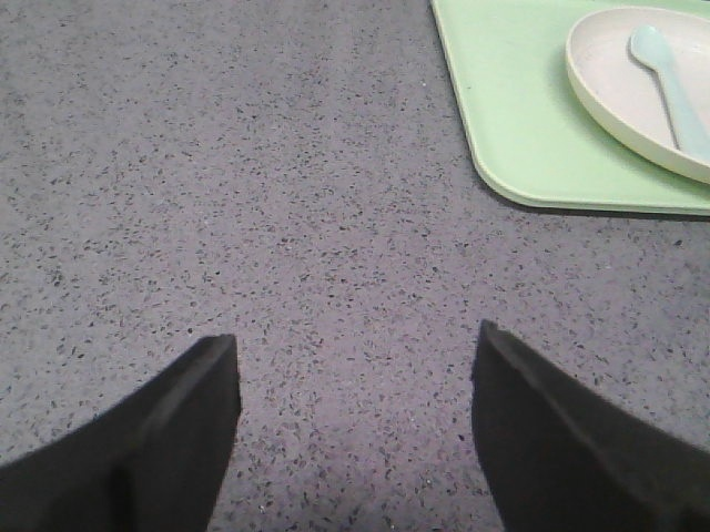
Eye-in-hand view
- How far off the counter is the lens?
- 21.6 cm
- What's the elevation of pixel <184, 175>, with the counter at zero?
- 0.0 cm
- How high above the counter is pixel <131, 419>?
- 13.5 cm
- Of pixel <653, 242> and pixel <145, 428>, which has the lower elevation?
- pixel <653, 242>
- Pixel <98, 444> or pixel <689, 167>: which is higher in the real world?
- pixel <98, 444>
